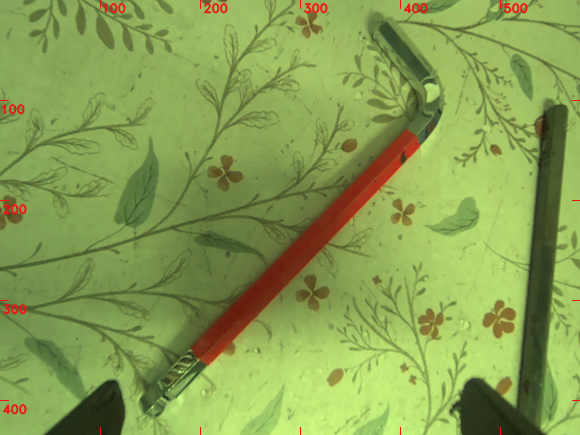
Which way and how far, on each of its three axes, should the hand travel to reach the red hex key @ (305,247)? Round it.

right by 1 cm, then up by 1 cm, then forward by 6 cm

